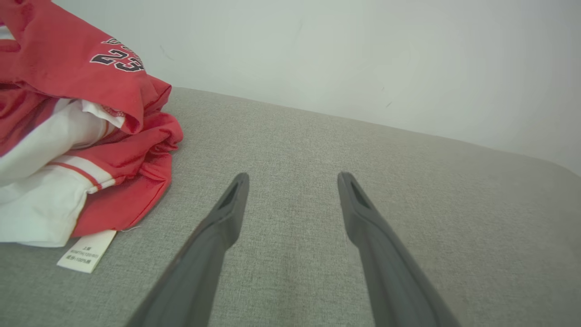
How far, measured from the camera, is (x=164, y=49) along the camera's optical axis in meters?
0.526

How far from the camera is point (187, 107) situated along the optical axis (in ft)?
1.117

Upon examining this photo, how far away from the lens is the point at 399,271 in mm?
62

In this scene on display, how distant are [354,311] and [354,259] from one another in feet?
0.132

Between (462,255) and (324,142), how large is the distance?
0.205 m

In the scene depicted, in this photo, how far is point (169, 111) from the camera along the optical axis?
0.325m

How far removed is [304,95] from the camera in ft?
1.920

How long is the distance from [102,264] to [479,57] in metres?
0.790

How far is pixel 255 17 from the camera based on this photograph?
48.8 centimetres

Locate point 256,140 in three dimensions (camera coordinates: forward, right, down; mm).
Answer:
(293, -47, -44)

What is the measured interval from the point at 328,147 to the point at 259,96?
356 millimetres

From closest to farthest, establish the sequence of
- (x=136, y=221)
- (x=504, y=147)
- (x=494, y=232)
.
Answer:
(x=136, y=221)
(x=494, y=232)
(x=504, y=147)

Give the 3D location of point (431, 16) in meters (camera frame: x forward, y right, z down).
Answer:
(0.475, 0.317, -0.356)

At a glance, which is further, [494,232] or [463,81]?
[463,81]

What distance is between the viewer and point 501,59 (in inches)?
20.35

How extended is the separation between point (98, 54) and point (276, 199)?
8.17 inches

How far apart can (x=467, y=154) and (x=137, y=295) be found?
51.2 centimetres

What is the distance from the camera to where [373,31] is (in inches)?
19.58

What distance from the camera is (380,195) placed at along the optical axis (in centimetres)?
25.0

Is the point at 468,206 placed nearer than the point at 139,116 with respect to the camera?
No

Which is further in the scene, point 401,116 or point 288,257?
point 401,116

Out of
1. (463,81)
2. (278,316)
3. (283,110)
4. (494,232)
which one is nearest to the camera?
(278,316)

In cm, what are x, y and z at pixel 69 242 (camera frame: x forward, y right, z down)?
(15.5, -16.8, 5.2)
